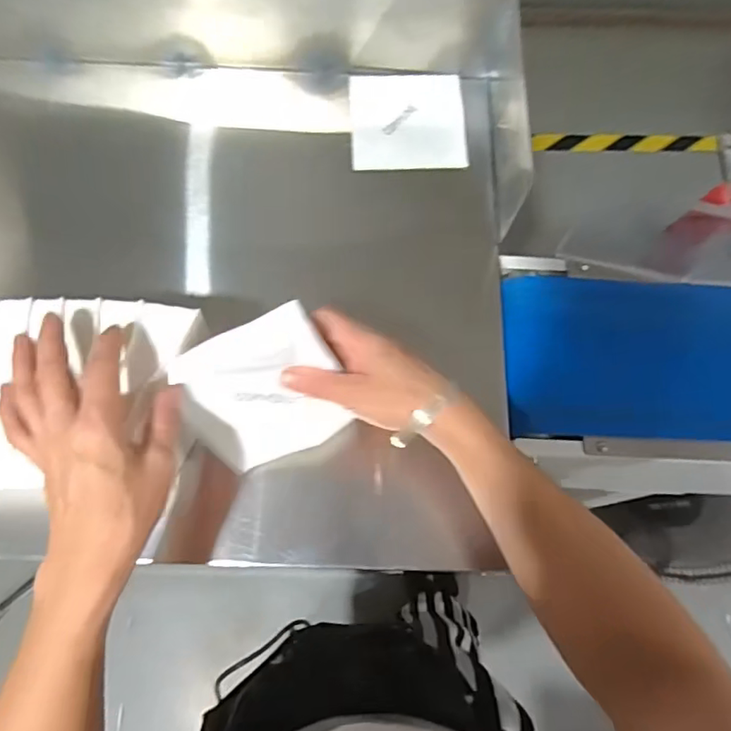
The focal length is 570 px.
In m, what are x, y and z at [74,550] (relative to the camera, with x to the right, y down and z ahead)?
(-0.155, 0.099, 0.293)

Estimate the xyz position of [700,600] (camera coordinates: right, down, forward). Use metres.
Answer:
(0.752, 0.531, 1.282)

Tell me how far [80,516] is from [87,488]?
0.049 feet

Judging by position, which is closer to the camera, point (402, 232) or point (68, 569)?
point (68, 569)

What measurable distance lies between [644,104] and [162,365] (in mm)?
2356

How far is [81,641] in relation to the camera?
289 millimetres

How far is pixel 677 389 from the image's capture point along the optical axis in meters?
0.549

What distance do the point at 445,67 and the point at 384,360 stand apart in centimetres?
39.4

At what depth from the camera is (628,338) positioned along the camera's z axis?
0.558m

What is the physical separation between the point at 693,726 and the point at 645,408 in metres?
0.322

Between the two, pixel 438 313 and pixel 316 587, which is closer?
pixel 438 313

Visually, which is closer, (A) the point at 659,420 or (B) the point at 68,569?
(B) the point at 68,569

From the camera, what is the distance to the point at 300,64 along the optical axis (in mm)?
610

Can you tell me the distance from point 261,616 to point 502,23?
1220mm

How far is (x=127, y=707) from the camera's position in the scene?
1.169 metres

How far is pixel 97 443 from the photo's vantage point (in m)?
0.304

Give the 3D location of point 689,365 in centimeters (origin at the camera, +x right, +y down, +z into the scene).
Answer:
(30.4, 0.0, 54.6)

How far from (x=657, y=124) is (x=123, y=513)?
2456 mm

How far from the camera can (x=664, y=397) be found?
1.813 feet

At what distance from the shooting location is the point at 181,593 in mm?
1267

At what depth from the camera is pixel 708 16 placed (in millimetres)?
1945

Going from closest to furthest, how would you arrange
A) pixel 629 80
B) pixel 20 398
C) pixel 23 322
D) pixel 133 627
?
1. pixel 20 398
2. pixel 23 322
3. pixel 133 627
4. pixel 629 80

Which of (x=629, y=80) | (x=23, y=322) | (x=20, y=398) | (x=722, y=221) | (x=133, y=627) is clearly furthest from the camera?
(x=629, y=80)
